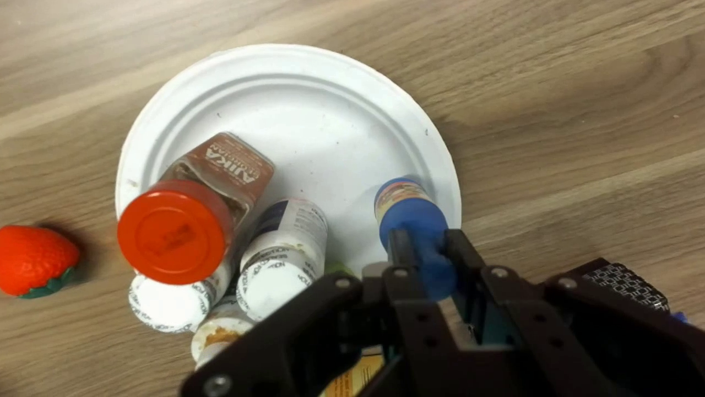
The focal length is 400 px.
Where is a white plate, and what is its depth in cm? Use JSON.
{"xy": [321, 113], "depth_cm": 25.3}
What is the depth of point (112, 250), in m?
0.28
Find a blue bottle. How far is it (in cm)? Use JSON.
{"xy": [407, 211], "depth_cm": 18.4}
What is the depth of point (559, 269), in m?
0.30
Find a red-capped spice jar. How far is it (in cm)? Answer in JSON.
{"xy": [179, 222], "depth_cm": 16.2}
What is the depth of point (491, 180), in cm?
27.5
